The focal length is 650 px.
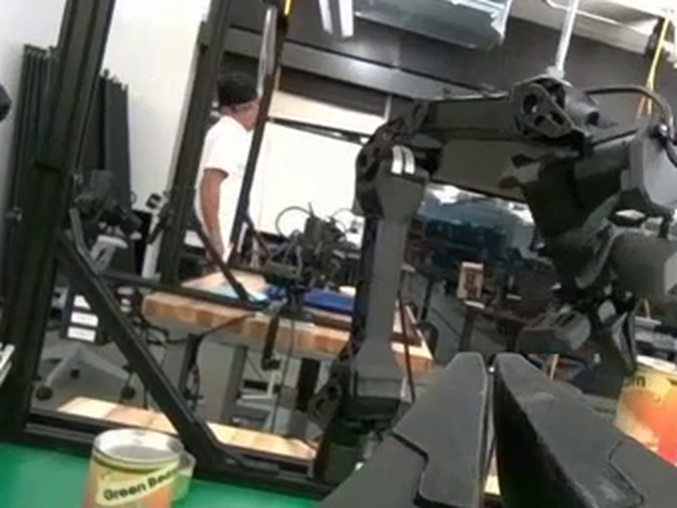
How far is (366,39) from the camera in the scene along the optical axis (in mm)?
1599

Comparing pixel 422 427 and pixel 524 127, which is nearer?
pixel 422 427

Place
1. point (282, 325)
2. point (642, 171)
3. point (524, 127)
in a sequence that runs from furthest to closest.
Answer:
point (282, 325)
point (524, 127)
point (642, 171)

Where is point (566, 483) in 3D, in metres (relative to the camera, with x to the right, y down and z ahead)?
(0.023, 0.023, 0.064)

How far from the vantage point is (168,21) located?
1.93 m

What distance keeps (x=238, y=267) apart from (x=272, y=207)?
0.36 metres

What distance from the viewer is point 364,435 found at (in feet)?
2.42

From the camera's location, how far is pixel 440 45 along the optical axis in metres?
1.57

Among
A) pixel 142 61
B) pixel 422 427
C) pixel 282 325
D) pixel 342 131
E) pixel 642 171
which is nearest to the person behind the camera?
pixel 422 427

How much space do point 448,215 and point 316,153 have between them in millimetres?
367

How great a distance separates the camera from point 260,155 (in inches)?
67.20

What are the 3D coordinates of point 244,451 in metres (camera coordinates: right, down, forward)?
(-0.103, 0.222, 0.761)

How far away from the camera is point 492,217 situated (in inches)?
66.25

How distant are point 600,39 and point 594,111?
3.607 feet

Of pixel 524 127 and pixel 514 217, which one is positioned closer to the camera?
pixel 524 127

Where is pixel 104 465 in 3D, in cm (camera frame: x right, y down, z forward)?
(-16.7, 15.4, 50.7)

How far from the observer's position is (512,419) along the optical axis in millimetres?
85

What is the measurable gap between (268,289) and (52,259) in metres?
0.61

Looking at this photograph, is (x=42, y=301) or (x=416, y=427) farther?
(x=42, y=301)

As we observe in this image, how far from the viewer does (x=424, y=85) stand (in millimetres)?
1575

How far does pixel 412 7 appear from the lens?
1461mm

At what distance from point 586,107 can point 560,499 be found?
48.1cm

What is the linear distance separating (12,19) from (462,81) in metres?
1.86
